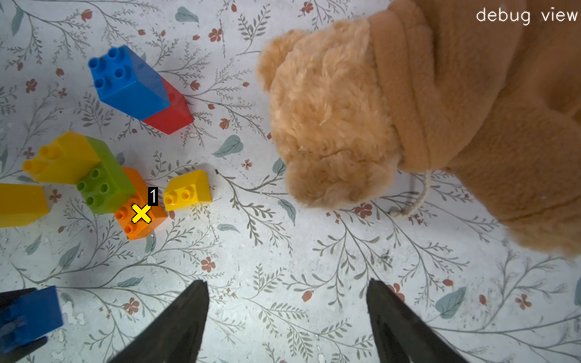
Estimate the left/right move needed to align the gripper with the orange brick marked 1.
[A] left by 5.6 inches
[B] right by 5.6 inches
A
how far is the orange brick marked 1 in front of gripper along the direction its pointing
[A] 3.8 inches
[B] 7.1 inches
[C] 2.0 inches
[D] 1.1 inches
A
